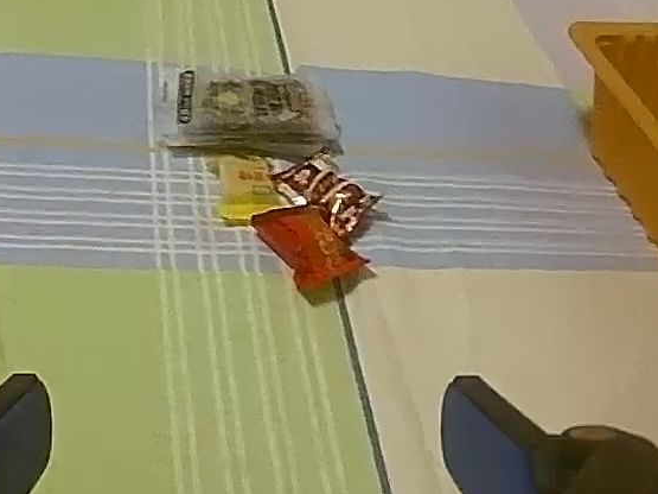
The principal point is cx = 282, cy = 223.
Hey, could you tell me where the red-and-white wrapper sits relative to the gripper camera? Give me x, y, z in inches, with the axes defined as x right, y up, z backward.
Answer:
(1.5, -0.4, -15.7)
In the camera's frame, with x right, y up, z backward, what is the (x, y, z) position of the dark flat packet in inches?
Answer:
(0.2, 1.2, -16.8)
